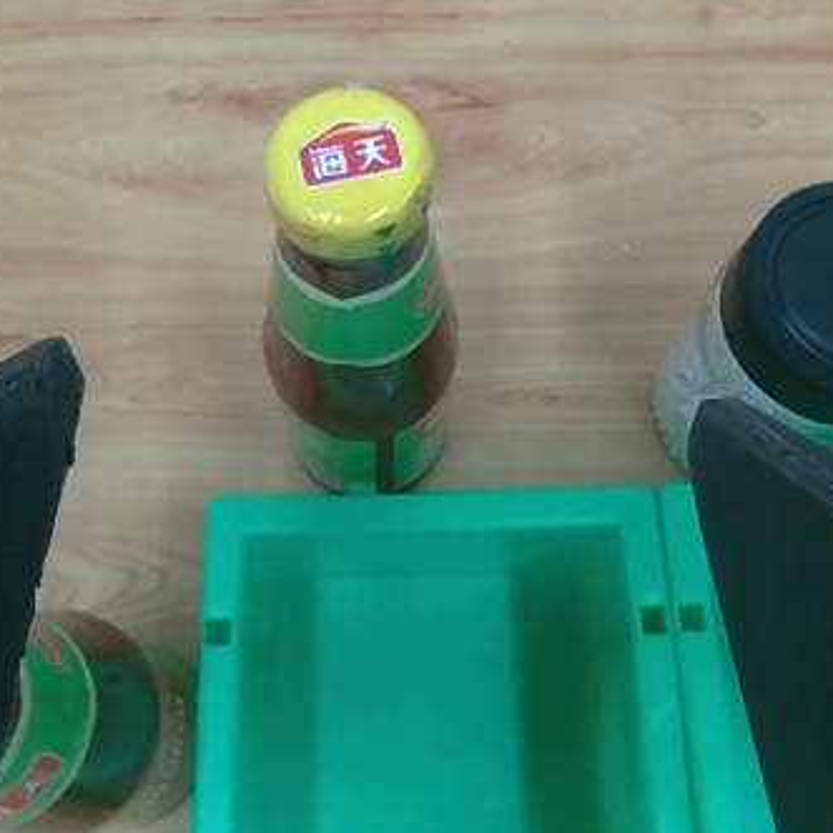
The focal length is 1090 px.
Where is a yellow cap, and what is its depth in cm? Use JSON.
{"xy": [352, 161], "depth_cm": 20.4}
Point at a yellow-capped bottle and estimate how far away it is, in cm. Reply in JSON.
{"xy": [360, 334], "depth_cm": 24.2}
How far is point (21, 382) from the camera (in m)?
0.133
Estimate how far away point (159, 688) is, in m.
0.267
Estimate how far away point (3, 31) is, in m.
0.450
